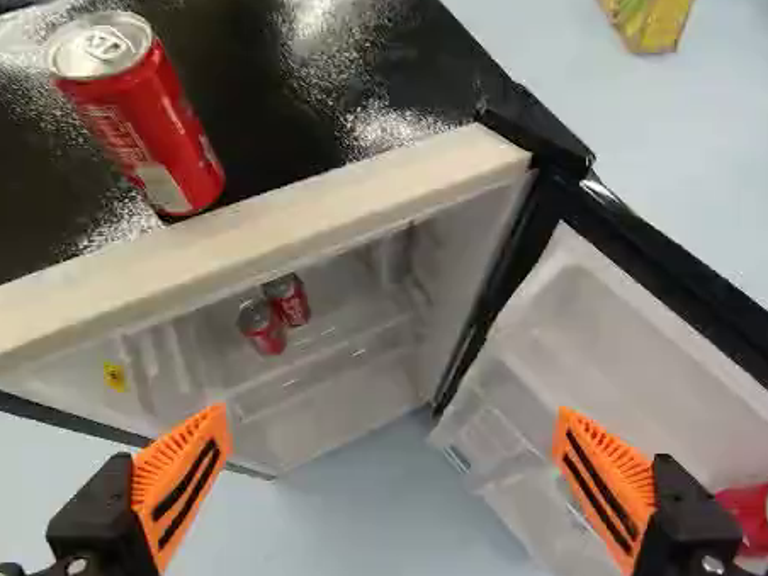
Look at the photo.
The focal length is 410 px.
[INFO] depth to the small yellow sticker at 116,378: 39.7 centimetres
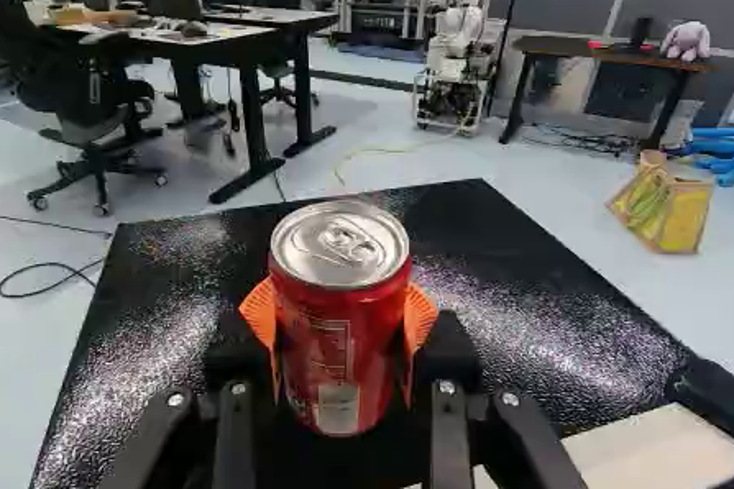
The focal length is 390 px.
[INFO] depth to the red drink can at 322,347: 16.0 centimetres
